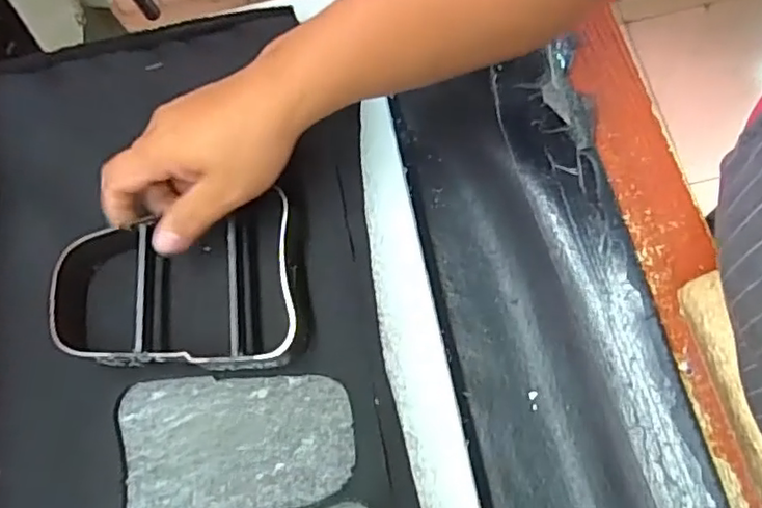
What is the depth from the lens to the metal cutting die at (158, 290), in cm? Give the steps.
Edge pixels: (50, 278), (297, 278)
Physical size across the line of sight ≈ 15.5 cm
Size in pixels = 297 − 50 = 247 px
Focal length ≈ 650 px
Distance from the camera = focal length × physical size ÷ size in pixels = 650 × 15.5 ÷ 247 = 40.8 cm
